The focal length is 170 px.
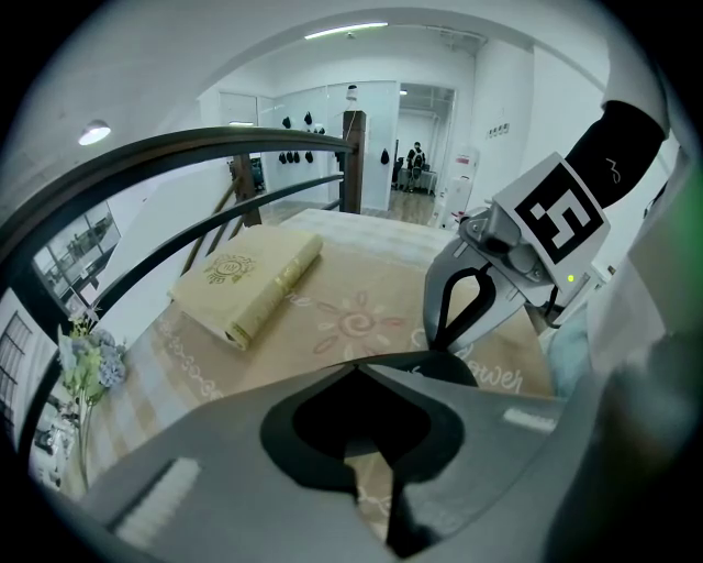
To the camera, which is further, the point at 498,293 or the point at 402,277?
the point at 402,277

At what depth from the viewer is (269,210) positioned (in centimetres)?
299.0

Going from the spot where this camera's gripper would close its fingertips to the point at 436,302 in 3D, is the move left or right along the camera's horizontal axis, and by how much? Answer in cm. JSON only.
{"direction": "right", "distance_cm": 7.0}

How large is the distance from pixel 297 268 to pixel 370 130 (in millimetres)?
3301

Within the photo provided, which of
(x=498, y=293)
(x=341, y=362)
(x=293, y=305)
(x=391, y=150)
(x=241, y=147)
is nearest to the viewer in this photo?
(x=498, y=293)

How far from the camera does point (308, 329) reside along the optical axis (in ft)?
0.620

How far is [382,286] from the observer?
252 millimetres

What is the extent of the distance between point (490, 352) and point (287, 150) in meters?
0.798

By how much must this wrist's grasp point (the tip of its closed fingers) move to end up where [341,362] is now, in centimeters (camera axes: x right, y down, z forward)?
(-2.2, 2.8, 5.1)

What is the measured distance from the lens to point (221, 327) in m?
0.137

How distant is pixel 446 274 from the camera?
5.51 inches

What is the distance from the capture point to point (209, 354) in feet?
0.489

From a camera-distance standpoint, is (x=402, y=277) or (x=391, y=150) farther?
(x=391, y=150)

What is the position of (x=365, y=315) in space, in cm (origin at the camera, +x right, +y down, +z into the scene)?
(1.4, 4.0, 20.9)

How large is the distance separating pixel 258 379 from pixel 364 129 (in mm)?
1520

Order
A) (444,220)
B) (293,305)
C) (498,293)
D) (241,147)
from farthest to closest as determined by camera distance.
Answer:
(444,220) > (241,147) > (293,305) > (498,293)

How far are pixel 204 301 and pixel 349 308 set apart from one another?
0.179 metres

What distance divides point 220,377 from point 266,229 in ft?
0.854

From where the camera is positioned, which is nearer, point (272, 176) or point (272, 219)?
point (272, 219)

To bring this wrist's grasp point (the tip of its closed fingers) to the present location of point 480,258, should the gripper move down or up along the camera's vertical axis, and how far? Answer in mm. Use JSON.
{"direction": "up", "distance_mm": 75}

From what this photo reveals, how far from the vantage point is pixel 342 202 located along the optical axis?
3.869 ft

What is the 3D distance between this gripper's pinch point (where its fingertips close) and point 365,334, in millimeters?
78

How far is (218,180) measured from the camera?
1.337 m

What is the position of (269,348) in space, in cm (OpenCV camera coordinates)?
(-9.5, 7.2, 16.7)

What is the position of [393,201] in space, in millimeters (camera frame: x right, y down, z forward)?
(936, -1951, 3646)

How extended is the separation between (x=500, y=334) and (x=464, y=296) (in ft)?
0.266

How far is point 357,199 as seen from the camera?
1.313m
